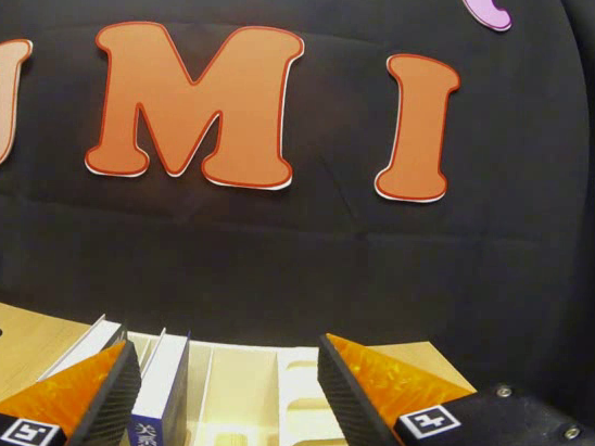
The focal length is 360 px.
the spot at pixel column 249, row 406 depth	41.0 cm
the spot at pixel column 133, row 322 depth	63.6 cm
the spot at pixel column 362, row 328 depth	69.8 cm
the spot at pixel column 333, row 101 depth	53.9 cm
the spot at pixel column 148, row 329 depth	64.4 cm
